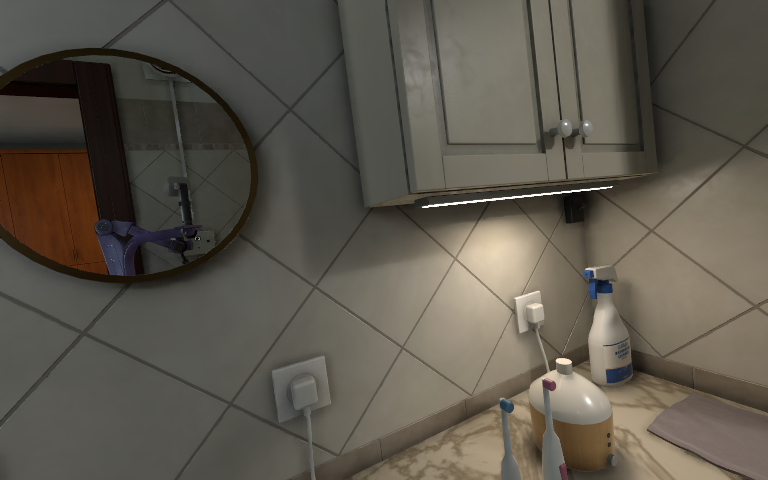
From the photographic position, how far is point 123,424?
0.403 metres

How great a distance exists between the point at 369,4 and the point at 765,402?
98.0 centimetres

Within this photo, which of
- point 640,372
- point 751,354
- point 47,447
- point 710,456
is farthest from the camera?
point 640,372

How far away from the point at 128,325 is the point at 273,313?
0.598 ft

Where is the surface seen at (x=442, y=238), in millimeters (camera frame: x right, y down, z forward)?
(120, -3, 625)

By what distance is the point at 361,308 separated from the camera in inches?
21.55

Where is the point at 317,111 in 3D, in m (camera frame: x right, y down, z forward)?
(-0.113, -0.218, 0.519)

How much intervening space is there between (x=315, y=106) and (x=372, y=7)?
16.8 cm

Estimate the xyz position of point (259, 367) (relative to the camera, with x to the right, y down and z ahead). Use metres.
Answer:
(-0.194, 0.198, 0.474)

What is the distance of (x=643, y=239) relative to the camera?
0.708m

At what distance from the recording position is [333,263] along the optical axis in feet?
1.731

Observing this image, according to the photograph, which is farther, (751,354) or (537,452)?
(751,354)

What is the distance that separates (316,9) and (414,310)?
0.563 m

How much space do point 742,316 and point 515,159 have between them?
566 mm

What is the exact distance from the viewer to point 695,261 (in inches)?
24.88

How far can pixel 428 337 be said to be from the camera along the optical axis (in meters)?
0.607

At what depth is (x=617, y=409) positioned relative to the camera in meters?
0.611

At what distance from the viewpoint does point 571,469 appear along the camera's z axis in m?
0.487

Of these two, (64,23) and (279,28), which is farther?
(279,28)

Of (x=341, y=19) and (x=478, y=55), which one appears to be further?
(x=341, y=19)

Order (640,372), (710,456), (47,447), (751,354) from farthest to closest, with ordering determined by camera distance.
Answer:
(640,372)
(751,354)
(710,456)
(47,447)

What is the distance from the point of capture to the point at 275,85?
1.608 feet

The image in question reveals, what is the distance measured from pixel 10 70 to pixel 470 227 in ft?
2.312
